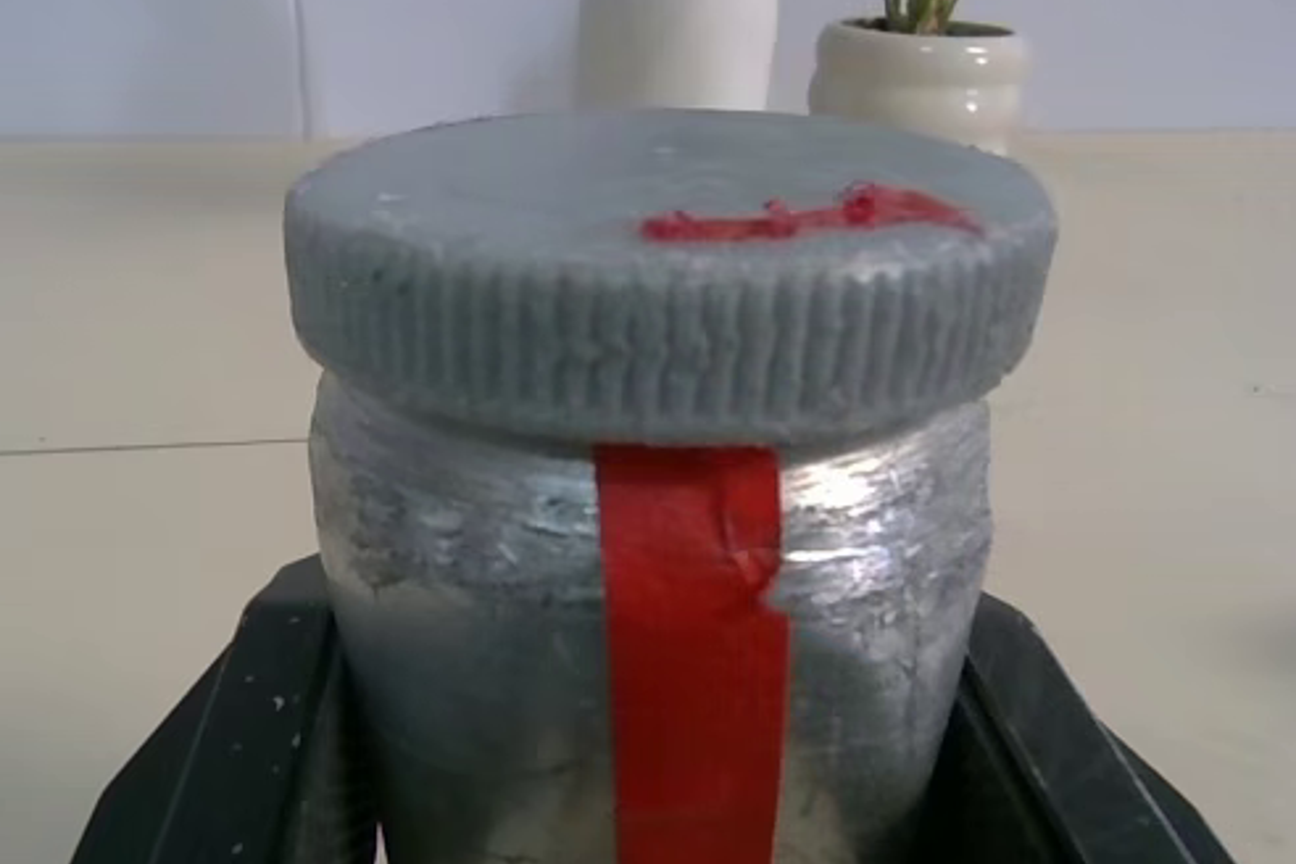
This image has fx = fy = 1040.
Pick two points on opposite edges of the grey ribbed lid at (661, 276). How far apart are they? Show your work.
Actual size: about 4.4 cm
Edges: (291, 276), (1044, 276)
Size in the image = 1044 - 291 = 753 px
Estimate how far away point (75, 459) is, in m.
0.241
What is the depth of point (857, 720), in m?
0.061
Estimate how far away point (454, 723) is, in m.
0.064
